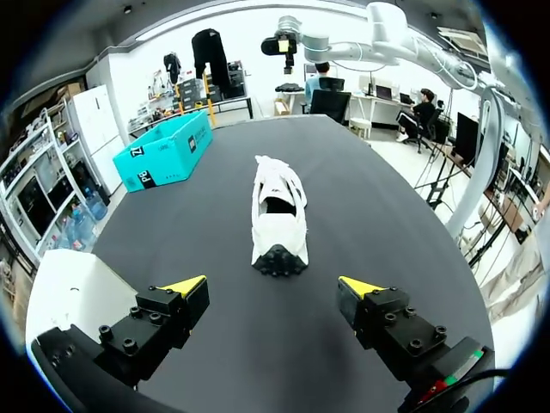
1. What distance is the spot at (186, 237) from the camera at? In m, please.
about 0.354 m
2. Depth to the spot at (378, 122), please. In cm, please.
about 308.9 cm
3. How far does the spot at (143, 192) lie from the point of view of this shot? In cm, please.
about 52.1 cm
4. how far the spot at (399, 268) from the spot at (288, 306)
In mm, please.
about 207 mm
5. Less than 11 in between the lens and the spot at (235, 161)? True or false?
false
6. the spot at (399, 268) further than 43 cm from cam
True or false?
false
